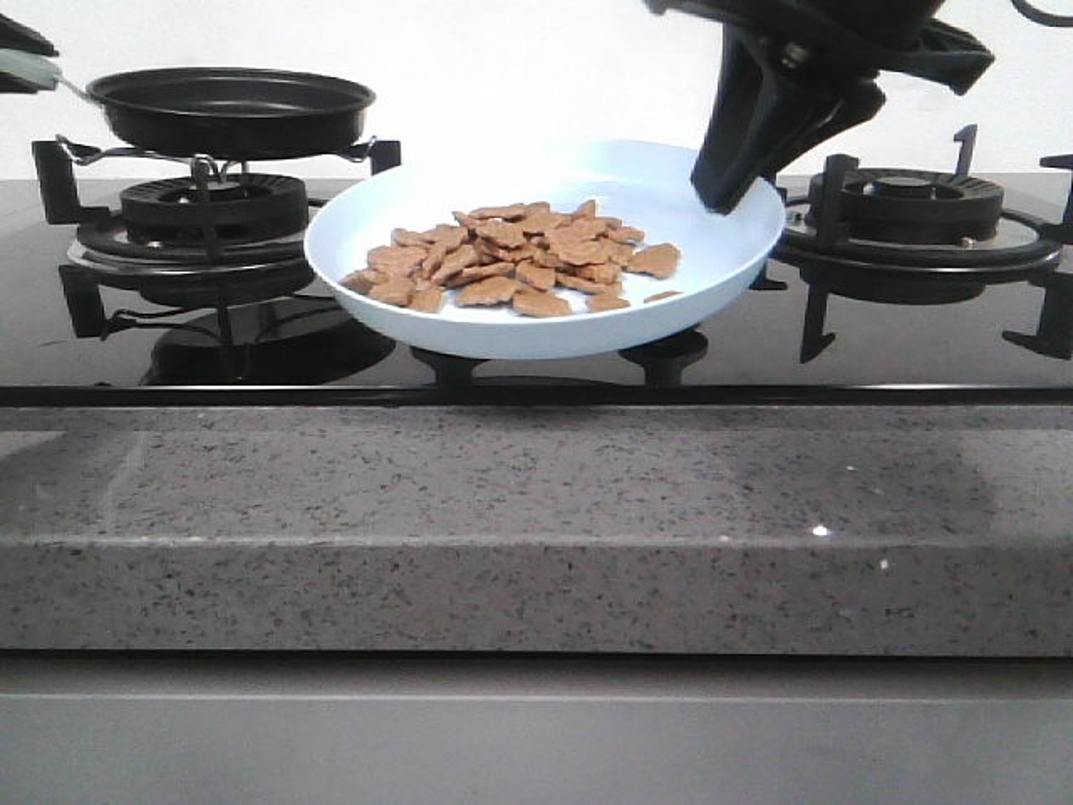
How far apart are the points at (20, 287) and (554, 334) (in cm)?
79.8
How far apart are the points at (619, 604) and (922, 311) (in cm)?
70.8
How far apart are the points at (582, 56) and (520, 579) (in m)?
0.626
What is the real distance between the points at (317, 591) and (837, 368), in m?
0.340
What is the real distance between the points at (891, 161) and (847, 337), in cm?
36.0
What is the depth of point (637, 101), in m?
0.758
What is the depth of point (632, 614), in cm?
24.1
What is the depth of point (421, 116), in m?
0.768
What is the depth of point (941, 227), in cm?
46.6
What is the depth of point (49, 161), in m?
0.498
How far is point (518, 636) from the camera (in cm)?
24.5
